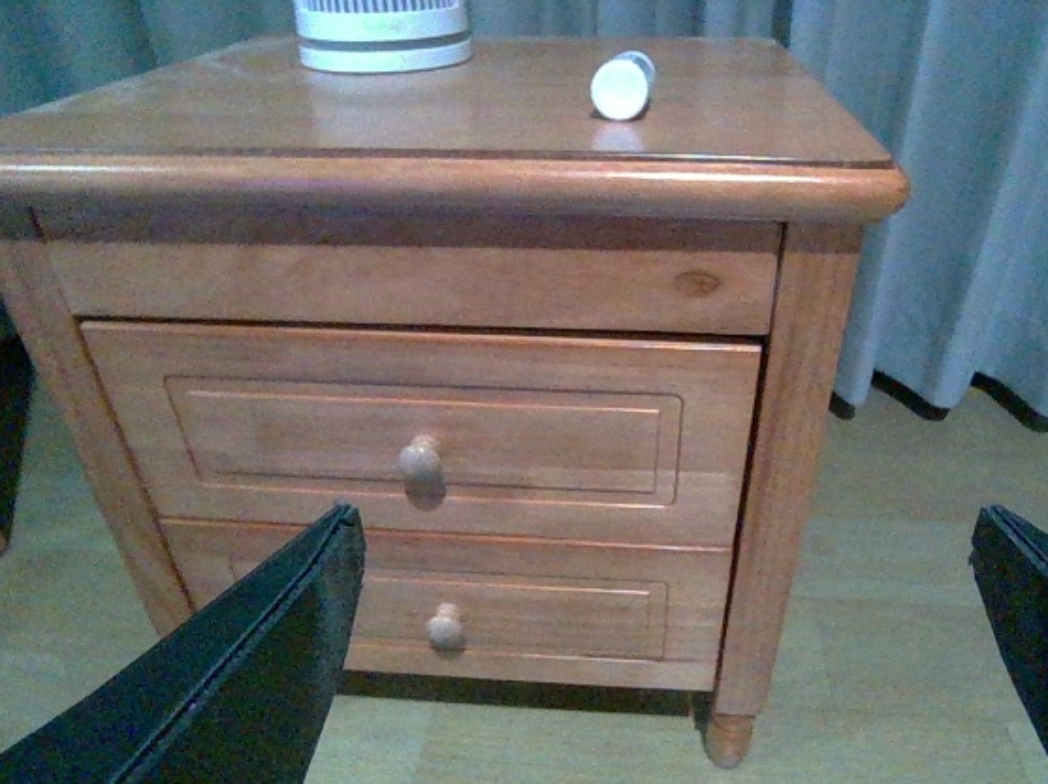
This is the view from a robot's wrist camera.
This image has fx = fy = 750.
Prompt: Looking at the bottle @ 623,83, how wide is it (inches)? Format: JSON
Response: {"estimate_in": 1.2}

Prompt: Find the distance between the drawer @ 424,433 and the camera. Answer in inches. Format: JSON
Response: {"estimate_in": 16.9}

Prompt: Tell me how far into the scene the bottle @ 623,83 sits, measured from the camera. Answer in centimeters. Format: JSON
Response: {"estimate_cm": 37.7}

